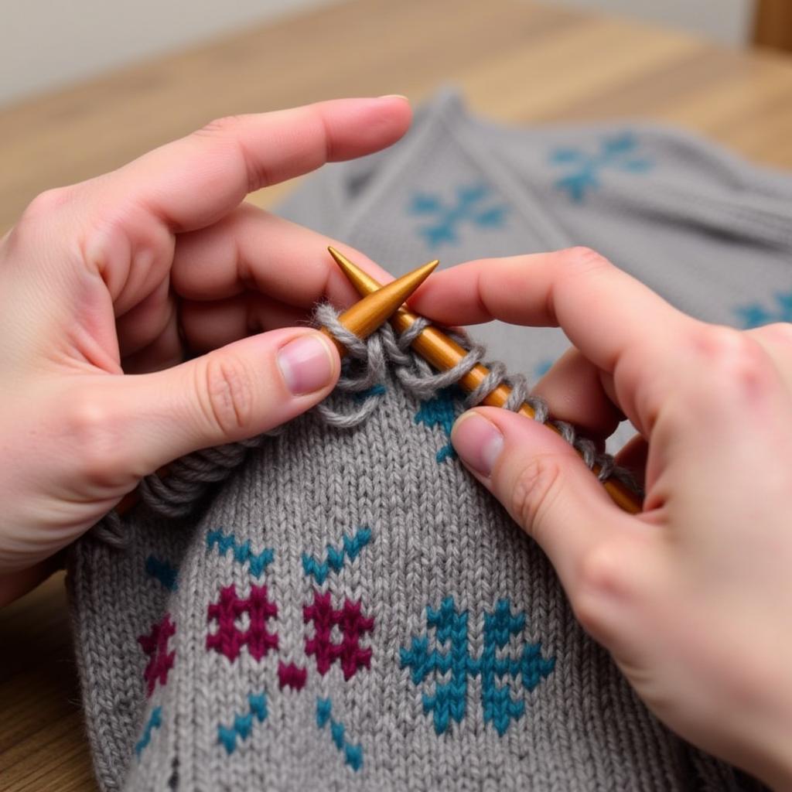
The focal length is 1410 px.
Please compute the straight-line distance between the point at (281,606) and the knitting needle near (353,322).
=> 2.9 inches
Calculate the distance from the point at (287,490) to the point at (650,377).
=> 3.9 inches
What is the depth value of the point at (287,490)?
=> 14.2 inches
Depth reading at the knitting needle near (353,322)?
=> 14.0 inches
